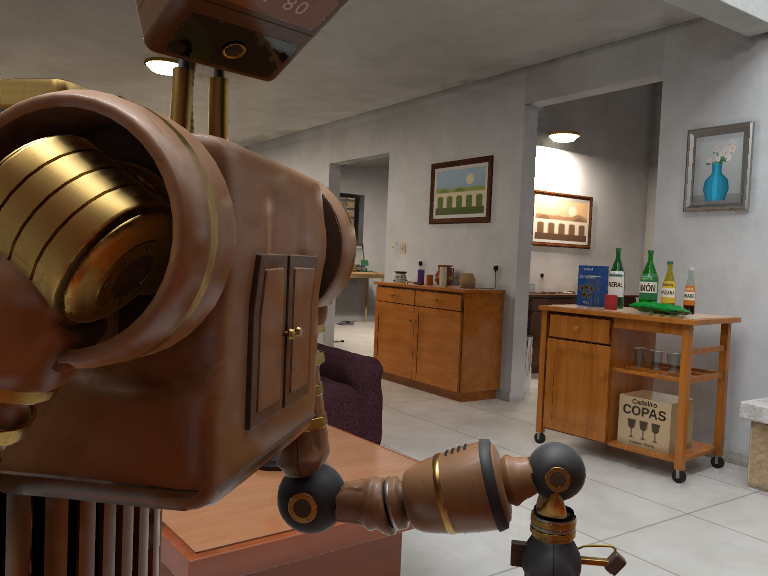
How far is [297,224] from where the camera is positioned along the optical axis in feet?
2.481

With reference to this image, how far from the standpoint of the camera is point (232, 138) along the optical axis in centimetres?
912.3

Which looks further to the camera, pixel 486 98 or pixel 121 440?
pixel 486 98

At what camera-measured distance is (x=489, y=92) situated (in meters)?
5.582

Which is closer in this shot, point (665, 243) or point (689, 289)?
point (689, 289)

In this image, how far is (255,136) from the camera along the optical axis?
350.06 inches

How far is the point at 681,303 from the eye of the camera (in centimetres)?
416.0

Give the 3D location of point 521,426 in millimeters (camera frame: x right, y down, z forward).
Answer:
(926, 933, 4563)

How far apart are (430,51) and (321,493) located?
4.536 meters

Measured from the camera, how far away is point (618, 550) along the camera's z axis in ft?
8.599

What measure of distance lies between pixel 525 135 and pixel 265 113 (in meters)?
3.288

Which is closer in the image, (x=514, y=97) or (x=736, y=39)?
(x=736, y=39)

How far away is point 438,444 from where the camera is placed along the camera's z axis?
4028 millimetres

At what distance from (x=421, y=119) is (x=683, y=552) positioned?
4.601 m

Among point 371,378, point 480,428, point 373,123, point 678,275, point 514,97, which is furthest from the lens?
point 373,123

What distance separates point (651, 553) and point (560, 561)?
6.644 ft

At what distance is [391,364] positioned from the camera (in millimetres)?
5946

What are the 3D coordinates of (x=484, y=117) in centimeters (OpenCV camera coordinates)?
(83.5, -141.6, 562.9)

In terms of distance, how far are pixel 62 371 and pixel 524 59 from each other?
16.650 feet

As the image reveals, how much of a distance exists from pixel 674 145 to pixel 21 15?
171.75 inches

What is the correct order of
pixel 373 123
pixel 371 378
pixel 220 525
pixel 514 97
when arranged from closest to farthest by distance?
pixel 220 525 < pixel 371 378 < pixel 514 97 < pixel 373 123

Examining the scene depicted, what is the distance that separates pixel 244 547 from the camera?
1.601 m

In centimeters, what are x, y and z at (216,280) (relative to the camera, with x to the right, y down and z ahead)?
(-12.7, -0.6, 51.4)
